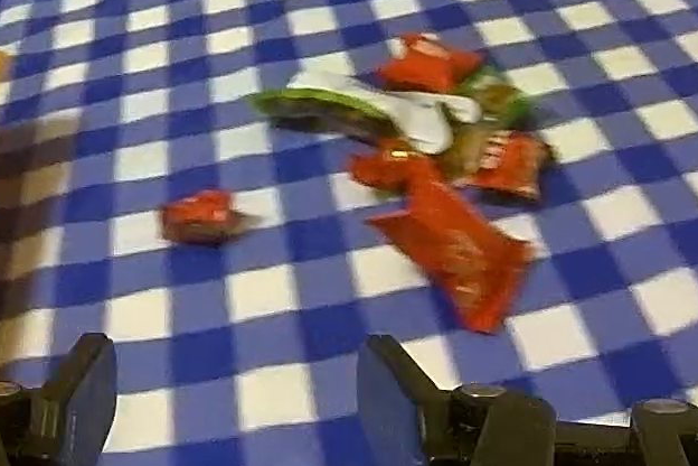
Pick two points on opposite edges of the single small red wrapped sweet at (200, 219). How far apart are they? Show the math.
Real span: about 3.8 cm
Endpoints: (160, 226), (241, 213)
Span in the image = sqrt((241 - 160)^2 + (226 - 213)^2) = 82 px
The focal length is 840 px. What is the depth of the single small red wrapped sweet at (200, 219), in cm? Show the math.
Depth = focal length * real span / span in the image = 840 * 3.8 / 82 = 38.9 cm
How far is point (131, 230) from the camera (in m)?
0.41
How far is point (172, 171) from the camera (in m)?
0.44
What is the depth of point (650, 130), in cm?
38.7
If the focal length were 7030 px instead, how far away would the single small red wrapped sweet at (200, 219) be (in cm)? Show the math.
Depth = focal length * real span / span in the image = 7030 * 3.8 / 82 = 325.8 cm
